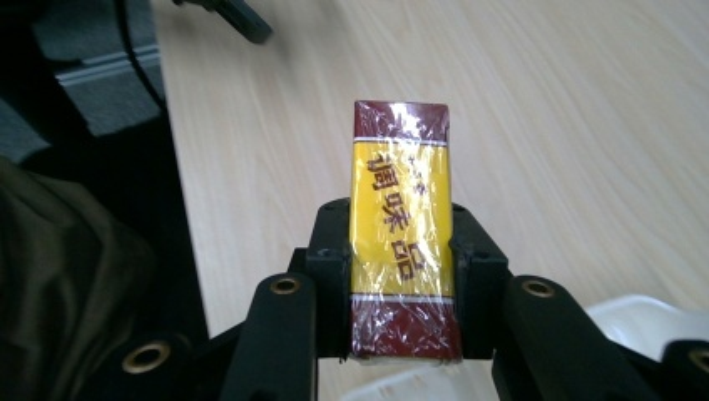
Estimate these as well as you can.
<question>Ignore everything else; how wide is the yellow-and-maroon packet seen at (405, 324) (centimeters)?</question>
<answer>It measures about 2.4 cm.</answer>
